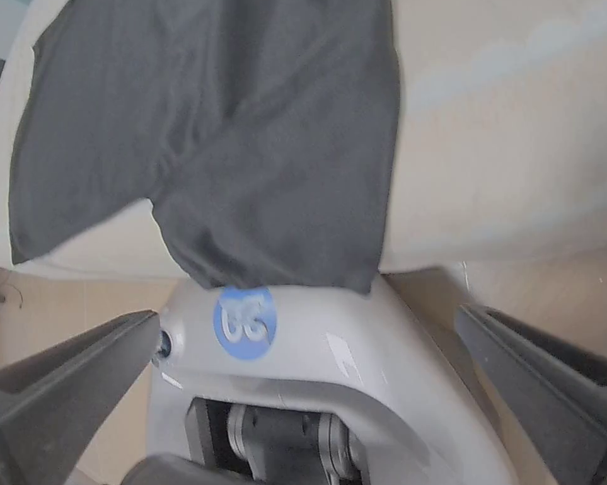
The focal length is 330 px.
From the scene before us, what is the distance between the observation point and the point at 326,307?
336mm

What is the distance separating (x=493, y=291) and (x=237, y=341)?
0.35m

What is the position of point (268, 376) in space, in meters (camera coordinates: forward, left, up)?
(0.374, 0.039, -0.155)

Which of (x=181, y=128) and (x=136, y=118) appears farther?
(x=136, y=118)

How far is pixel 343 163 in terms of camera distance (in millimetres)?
152

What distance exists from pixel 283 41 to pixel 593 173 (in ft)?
0.57

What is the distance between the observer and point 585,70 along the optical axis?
9.8 cm

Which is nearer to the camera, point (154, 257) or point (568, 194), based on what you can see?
point (568, 194)

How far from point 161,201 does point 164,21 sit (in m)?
0.17

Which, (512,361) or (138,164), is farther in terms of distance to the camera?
(138,164)

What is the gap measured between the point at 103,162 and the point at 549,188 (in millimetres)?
320

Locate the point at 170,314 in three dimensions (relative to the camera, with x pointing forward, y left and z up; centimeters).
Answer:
(45.8, 18.8, -10.9)

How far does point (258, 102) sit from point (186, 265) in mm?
119

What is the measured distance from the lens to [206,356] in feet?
1.37

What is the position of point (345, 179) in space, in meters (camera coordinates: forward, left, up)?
(0.154, -0.020, 0.030)

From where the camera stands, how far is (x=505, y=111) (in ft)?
0.39

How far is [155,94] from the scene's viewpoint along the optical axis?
222mm

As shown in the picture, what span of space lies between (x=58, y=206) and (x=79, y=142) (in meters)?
0.08

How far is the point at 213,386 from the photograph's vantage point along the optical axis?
42.4 centimetres

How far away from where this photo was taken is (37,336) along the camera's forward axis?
127.1cm

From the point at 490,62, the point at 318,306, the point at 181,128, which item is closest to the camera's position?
the point at 490,62

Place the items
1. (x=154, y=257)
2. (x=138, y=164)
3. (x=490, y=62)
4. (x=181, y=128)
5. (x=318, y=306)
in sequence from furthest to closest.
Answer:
(x=318, y=306) > (x=154, y=257) > (x=138, y=164) > (x=181, y=128) > (x=490, y=62)

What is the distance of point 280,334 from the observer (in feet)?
1.19
